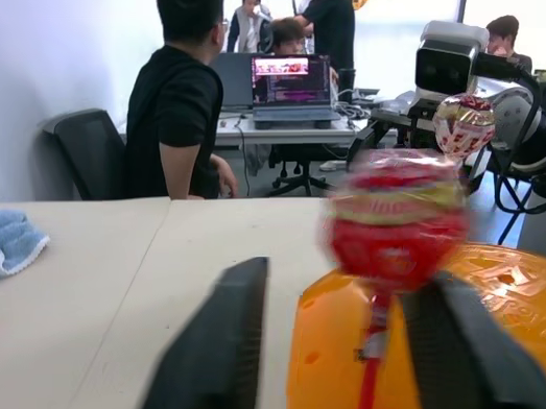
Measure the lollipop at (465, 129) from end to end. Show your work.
True span ≈ 2.8 cm
Edge pixels: (458, 95), (470, 154)
Apparent span = √((470 − 458)² + (154 − 95)²) = 60 px
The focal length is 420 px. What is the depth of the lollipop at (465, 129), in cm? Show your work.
Distance = focal length × true span / apparent span = 420 × 2.8 / 60 = 19.6 cm
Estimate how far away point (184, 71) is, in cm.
93.1
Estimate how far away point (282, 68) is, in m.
1.439
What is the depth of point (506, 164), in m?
0.415
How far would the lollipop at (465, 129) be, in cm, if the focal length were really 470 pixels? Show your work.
Distance = focal length × true span / apparent span = 470 × 2.8 / 60 = 21.9 cm
